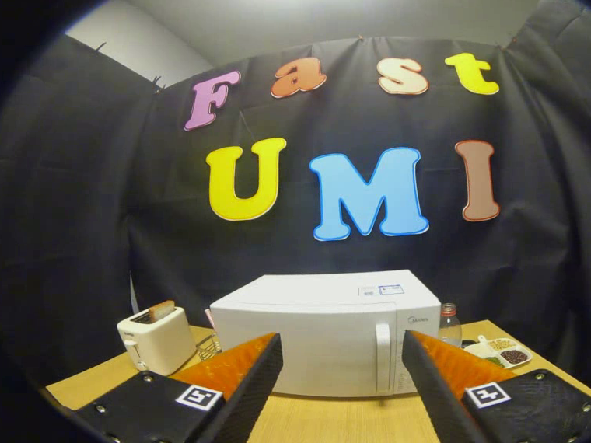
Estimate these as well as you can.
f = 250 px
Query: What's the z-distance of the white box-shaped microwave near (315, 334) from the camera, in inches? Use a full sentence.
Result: From the lens, the white box-shaped microwave near (315, 334) is about 13.9in away.
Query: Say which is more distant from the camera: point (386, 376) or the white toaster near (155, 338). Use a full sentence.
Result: Comparing the white toaster near (155, 338) and point (386, 376), the more distant object is the white toaster near (155, 338).
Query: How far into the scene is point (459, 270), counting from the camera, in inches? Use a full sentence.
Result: Along the camera's viewing axis, point (459, 270) is 24.5in out.
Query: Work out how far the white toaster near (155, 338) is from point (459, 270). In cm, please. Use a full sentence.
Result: The vector from the white toaster near (155, 338) to point (459, 270) has a length of 83.9cm.
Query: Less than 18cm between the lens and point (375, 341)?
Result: no
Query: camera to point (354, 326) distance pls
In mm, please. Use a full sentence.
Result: Point (354, 326) appears at a camera distance of 337mm.
